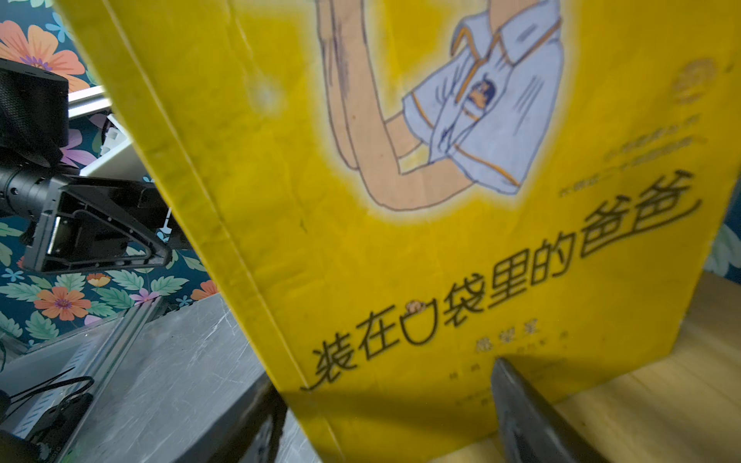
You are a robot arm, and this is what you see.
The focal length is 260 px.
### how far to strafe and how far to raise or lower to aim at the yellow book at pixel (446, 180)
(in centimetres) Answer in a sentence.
Lining the jaws up with the yellow book at pixel (446, 180) requires a translation of 1.6 cm right and 6.7 cm up.

